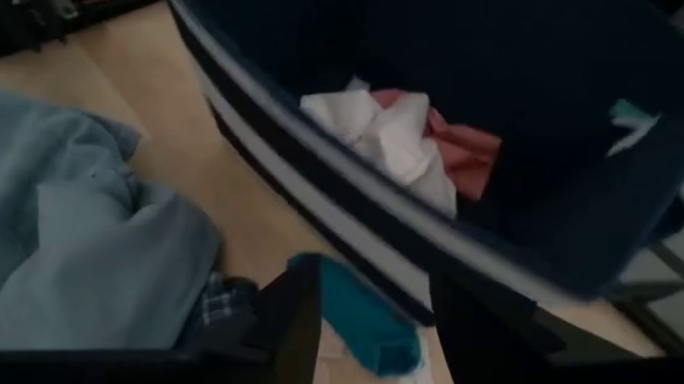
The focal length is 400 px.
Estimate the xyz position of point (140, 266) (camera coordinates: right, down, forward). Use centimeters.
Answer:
(-17.1, 6.4, 33.0)

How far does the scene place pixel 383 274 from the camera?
1.184ft

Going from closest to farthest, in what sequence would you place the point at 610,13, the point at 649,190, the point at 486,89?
the point at 649,190, the point at 610,13, the point at 486,89

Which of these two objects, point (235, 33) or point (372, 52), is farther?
point (372, 52)

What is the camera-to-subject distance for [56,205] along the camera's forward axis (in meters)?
0.31

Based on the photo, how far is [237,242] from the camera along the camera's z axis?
1.493 ft

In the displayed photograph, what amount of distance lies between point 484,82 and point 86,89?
1.698ft

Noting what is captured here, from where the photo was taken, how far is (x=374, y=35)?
503 mm

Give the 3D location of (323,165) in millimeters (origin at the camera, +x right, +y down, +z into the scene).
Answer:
(-12, -17, 262)

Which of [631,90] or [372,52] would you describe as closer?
[631,90]

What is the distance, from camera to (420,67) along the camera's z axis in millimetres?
489

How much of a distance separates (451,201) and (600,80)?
190mm

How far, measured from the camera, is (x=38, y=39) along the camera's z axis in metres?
0.56

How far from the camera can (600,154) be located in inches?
15.42

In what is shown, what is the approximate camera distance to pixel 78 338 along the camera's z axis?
0.28m

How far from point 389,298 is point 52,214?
311 mm

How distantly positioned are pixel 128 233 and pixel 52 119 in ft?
0.52

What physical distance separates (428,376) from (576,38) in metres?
0.36

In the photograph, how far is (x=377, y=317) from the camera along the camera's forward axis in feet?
1.31

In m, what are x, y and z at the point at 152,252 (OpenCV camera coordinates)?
(-0.166, 0.053, 0.341)

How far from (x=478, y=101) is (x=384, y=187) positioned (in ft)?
0.97

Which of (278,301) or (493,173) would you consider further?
(493,173)

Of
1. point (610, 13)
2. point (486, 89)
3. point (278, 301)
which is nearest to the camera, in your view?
point (278, 301)
